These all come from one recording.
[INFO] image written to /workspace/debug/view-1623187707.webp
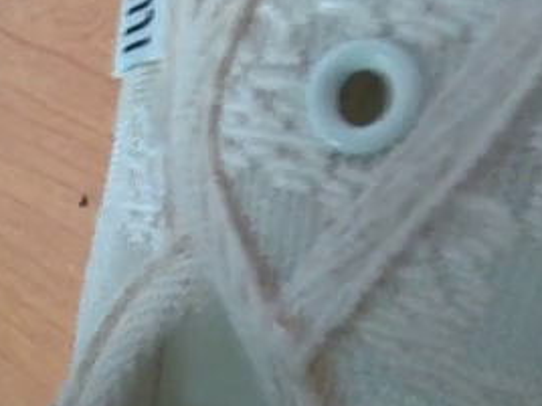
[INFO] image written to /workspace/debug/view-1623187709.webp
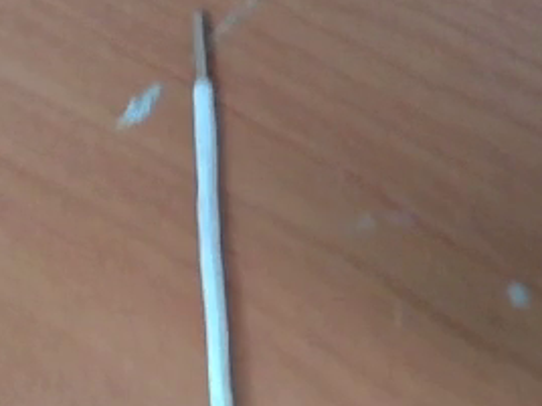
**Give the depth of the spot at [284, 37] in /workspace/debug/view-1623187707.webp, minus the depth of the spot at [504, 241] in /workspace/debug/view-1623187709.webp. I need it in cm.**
-10.3 centimeters

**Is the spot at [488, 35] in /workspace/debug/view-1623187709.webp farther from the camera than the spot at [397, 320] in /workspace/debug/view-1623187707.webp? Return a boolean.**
true

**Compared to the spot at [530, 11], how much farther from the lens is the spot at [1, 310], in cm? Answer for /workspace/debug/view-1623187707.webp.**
roughly 15.5 centimeters

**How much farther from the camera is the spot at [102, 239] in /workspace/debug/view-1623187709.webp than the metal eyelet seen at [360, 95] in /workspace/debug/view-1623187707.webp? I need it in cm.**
12.3 centimeters

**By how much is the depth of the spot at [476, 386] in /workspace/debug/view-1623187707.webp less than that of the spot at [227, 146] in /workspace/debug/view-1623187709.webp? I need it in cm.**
12.1 centimeters

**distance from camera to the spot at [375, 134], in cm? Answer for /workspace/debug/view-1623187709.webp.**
roughly 18.8 centimeters

